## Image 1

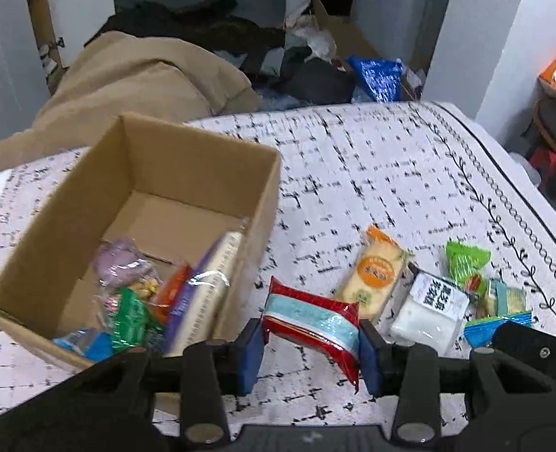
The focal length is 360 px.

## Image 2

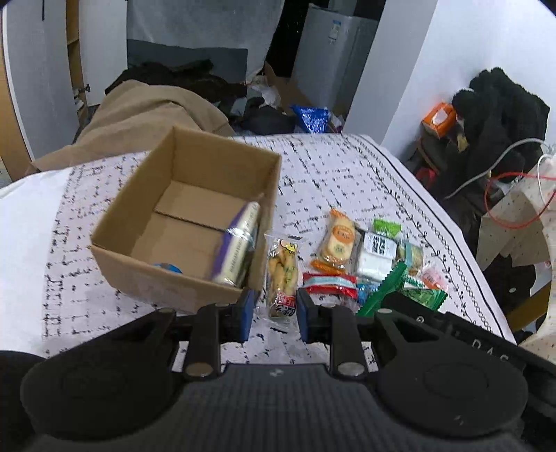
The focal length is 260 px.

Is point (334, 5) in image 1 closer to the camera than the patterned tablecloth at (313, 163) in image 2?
nope
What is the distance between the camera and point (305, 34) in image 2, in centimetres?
120.8
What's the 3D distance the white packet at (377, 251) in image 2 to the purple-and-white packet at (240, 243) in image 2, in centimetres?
17.6
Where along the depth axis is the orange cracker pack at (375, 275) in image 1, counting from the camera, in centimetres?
27.7
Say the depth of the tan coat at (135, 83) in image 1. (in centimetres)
59.9
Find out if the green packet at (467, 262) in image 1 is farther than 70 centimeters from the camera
nope
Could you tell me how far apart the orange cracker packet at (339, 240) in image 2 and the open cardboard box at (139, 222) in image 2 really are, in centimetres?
24.9
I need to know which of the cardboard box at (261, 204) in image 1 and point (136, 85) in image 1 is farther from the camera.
point (136, 85) in image 1
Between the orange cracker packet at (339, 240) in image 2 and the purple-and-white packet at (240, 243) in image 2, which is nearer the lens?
purple-and-white packet
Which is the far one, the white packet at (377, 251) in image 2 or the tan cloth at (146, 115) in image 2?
tan cloth
